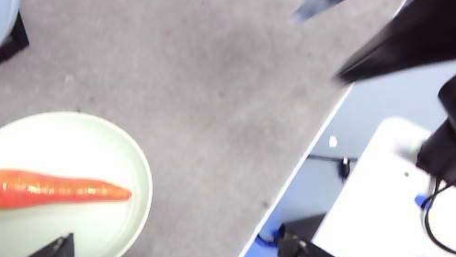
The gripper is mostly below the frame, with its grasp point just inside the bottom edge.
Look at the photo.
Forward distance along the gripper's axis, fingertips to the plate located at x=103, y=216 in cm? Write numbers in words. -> twenty-seven centimetres
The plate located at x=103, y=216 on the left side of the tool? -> yes
